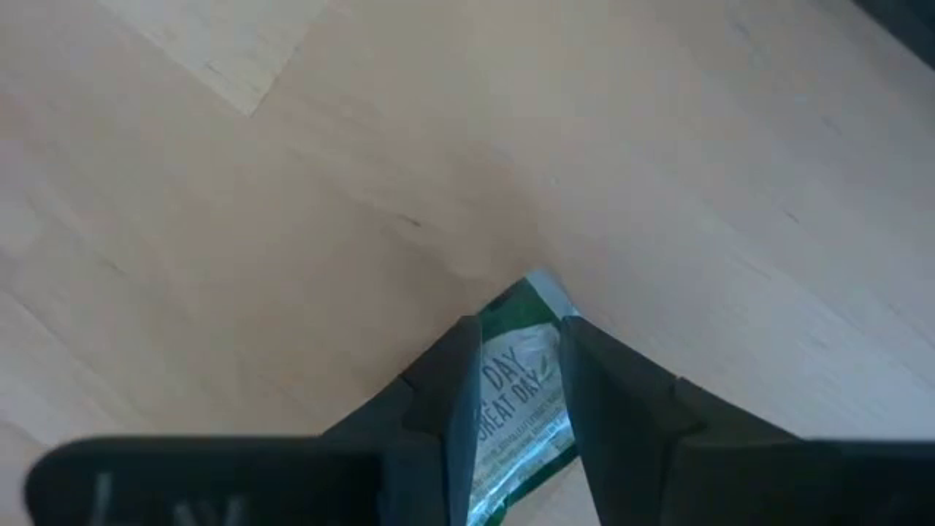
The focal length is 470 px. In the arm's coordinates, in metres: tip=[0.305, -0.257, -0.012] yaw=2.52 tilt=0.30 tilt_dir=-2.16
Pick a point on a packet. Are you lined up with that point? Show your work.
Packet: pixel (514, 402)
Going straight down, the gripper lands at: (512, 341)
Gap right in the picture ≈ 0.000 m
Gap up in the picture ≈ -0.012 m
Picture right, in the arm's axes = (cos(yaw), sin(yaw)) = (cos(2.52), sin(2.52)) = (-0.813, 0.582)
Picture up, in the arm's axes = (-sin(yaw), cos(yaw)) = (-0.582, -0.813)
Move = gap right × picture right + gap up × picture up = 0.000 × (-0.813, 0.582) + (-0.012) × (-0.582, -0.813) = (0.007, 0.010) m
New position = tip + move = (0.305, -0.257) + (0.007, 0.010) = (0.312, -0.247) m
Distance to move = √(0.007² + 0.010²) = 0.012 m
Lined up (within 0.02 m)? 0.012 < 0.02, so yes
